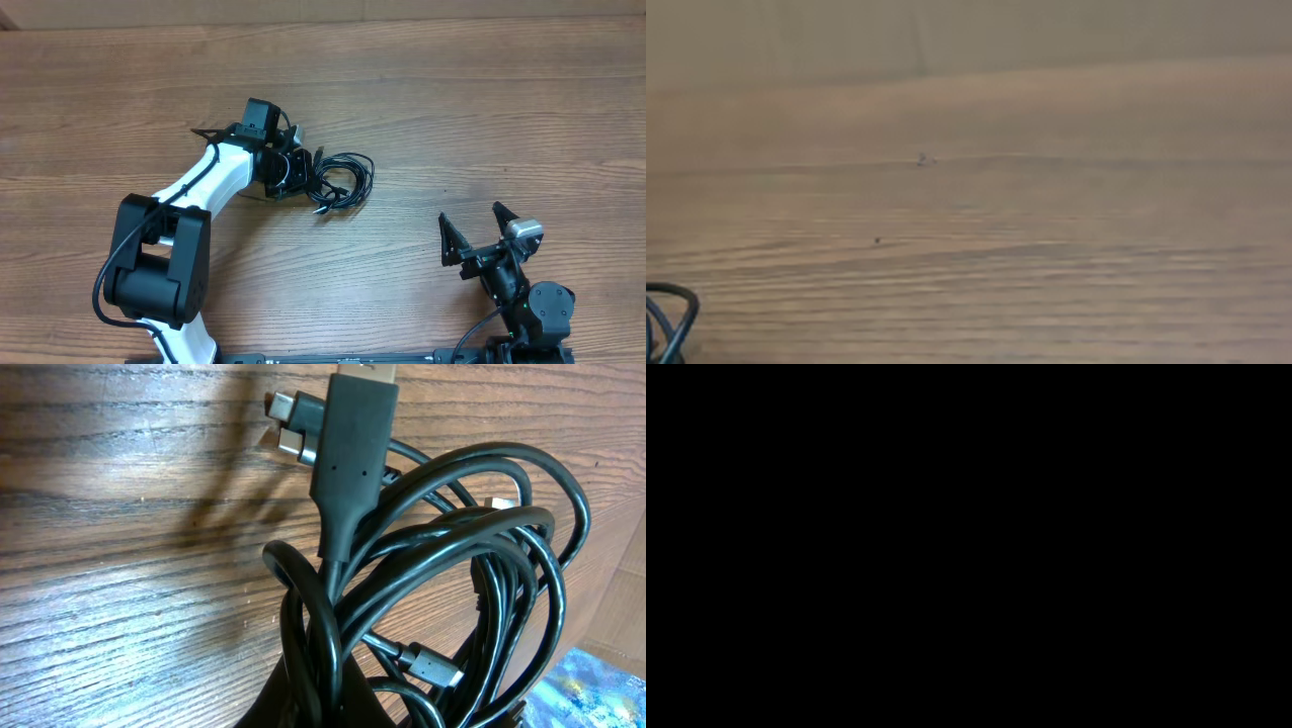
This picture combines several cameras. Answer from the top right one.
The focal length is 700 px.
> How far away does the spot at (1151,65) sit from the point where this was shot, in cm?
60.0 cm
> Camera-to-spot at (864,143) range, in cm?
54.7 cm
> Give me the direct distance from the spot at (732,246) to the spot at (966,18). Answer in cm.
29.4 cm
> At what distance from the camera does the spot at (1013,265) appear, in cm?
39.8 cm
> I want to know how far the spot at (1073,190) is from the camera. Answer in cm.
45.6 cm
